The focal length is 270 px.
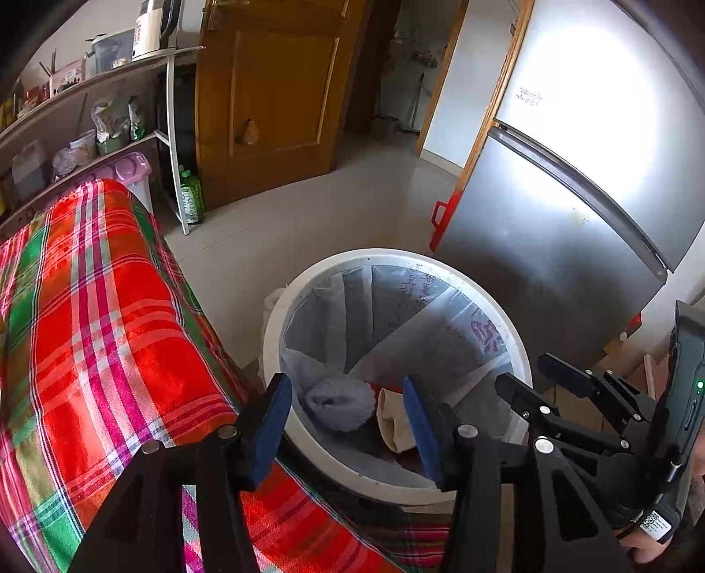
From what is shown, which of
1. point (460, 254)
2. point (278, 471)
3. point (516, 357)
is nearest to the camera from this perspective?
point (278, 471)

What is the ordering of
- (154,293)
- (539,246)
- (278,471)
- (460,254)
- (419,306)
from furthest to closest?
1. (460,254)
2. (539,246)
3. (419,306)
4. (154,293)
5. (278,471)

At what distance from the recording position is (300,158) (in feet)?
4.006

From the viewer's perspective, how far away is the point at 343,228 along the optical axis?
1.139 metres

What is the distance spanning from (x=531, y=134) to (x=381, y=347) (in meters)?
0.478

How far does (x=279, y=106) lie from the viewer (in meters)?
0.912

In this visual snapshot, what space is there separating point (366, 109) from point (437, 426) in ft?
9.730

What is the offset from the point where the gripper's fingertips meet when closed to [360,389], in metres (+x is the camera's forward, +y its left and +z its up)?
(0.161, -0.013, -0.056)

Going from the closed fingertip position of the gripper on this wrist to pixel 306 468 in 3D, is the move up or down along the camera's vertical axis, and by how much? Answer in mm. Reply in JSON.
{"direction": "down", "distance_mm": 67}

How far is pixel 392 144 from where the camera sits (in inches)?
88.13

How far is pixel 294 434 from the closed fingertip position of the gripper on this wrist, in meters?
0.060

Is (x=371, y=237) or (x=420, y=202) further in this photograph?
(x=420, y=202)

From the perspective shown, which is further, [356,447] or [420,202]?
[420,202]

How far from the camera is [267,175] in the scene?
1.145 m

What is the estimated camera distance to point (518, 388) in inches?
5.77

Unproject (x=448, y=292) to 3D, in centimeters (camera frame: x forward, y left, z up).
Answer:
(29.3, -11.2, 1.9)

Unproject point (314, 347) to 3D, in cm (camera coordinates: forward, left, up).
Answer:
(31.0, 4.0, -4.5)

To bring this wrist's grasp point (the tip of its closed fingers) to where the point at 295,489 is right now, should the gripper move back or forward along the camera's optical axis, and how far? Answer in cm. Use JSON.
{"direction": "back", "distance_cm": 2.4}

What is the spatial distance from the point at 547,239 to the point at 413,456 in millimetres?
458

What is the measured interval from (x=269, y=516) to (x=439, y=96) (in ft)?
8.431

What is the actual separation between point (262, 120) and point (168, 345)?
116.9 cm

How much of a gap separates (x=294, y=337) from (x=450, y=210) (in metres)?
0.930

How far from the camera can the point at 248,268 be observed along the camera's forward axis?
885 mm

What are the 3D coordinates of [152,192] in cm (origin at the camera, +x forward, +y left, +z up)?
(97.0, 96.2, 56.6)

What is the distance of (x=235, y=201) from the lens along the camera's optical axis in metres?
1.118

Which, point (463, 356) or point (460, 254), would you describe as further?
point (460, 254)

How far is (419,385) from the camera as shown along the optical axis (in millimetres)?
102
